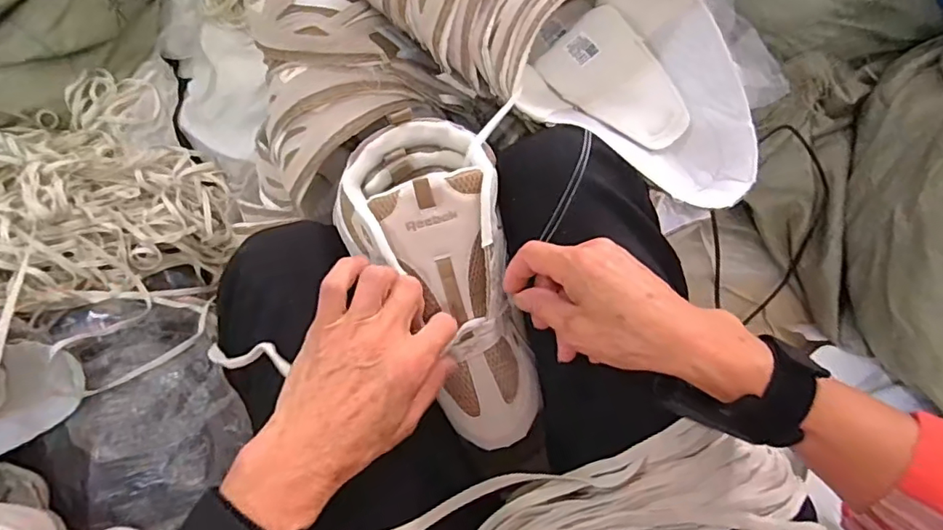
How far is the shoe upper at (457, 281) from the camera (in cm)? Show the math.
Opposite edges: (432, 117), (466, 440)
Physical span ≈ 23.3 cm
Apparent span = sqrt((466 - 432)^2 + (440 - 117)^2) = 325 px
Focal length ≈ 540 px
Depth = focal length * physical span / apparent span = 540 * 23.3 / 325 = 38.7 cm
